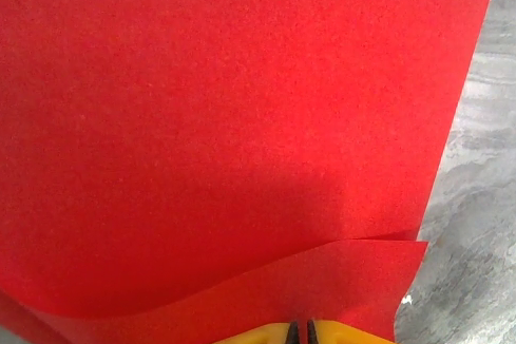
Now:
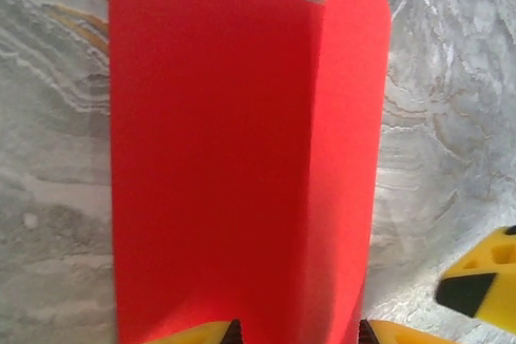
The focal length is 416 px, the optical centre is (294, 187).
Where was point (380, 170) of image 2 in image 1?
[481, 57]
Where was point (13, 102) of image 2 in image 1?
out of view
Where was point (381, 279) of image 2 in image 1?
[478, 206]
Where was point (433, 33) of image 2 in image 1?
out of view
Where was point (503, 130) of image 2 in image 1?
out of view
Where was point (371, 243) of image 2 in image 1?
[468, 161]
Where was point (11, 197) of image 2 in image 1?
out of view
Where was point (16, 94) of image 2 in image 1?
out of view
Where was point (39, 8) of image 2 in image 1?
out of view
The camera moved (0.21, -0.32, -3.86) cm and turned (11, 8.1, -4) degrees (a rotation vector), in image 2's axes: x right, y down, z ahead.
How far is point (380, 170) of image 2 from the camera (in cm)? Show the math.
Same point in image 1: (481, 57)
Lens distortion: small
Corrected for the turn = (481, 57) rotated by (-11, -8.1, 4) degrees = (414, 155)
Disparity in x = 414 - 380 = 34 px
Pixels from centre = 414 - 294 = 120 px
Depth = (focal length · move right - pixels from centre · move ahead) / disparity = (416 · 0.21 - 120 · (-3.86)) / 34 = (87.36 - (-463.2)) / 34 = 550.56 / 34 = 16.2 cm
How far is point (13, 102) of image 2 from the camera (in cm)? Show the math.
Same point in image 1: out of view, so can't triangulate
Depth ≈ 7.3 cm
